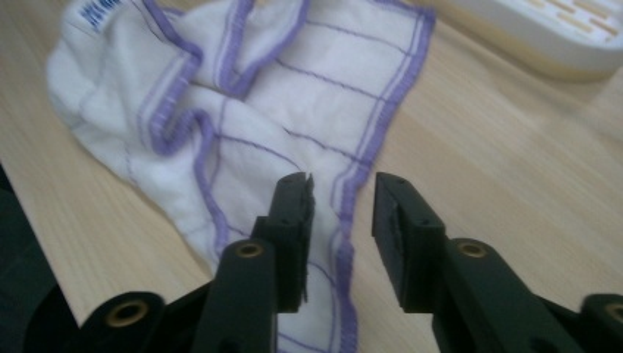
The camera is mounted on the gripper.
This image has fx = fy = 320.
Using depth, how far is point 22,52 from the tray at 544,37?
13.4 inches

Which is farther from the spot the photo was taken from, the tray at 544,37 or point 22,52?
point 22,52

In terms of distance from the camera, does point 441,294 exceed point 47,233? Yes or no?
no

